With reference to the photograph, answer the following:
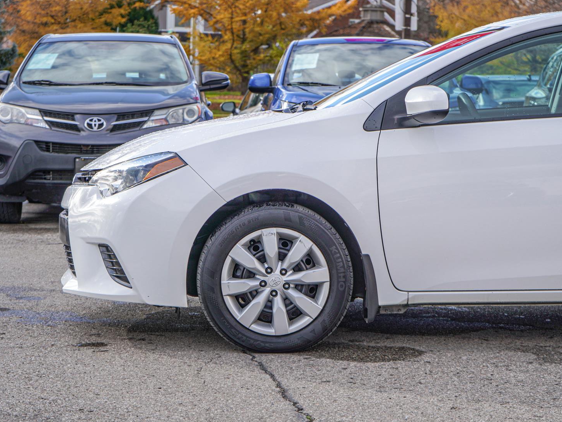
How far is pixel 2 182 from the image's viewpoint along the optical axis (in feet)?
24.2

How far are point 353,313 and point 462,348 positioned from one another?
2.88ft

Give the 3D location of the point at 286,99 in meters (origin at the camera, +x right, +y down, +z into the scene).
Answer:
(0.05, -1.08, 7.93)

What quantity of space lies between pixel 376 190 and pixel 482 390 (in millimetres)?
1030

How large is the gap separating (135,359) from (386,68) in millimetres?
2146

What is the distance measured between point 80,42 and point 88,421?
6363 millimetres

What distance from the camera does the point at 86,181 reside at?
4316mm

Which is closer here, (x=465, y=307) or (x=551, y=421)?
(x=551, y=421)

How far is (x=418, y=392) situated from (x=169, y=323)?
1.67 m

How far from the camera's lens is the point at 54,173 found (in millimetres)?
7371

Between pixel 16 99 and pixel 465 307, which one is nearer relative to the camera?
pixel 465 307

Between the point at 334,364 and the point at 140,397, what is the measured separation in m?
0.97

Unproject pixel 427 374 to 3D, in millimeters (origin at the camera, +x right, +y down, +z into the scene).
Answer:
(672, 751, 3736)

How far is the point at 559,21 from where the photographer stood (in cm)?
406

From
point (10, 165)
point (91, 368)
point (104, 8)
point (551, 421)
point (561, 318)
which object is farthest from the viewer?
point (104, 8)

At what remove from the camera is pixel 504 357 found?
4.02 meters

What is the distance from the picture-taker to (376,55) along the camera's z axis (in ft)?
29.2

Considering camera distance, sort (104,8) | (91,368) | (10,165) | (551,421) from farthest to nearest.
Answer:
(104,8), (10,165), (91,368), (551,421)

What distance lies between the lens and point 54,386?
3.50 m

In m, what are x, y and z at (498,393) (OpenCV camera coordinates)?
(0.93, 0.78, 3.49)

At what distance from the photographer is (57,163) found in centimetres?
729

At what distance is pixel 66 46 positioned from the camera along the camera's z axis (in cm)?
862

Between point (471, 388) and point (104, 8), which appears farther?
point (104, 8)
